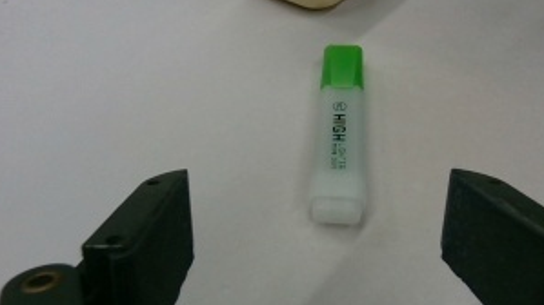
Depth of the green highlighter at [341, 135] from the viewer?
About 20.3 cm.
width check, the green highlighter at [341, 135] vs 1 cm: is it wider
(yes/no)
Yes.
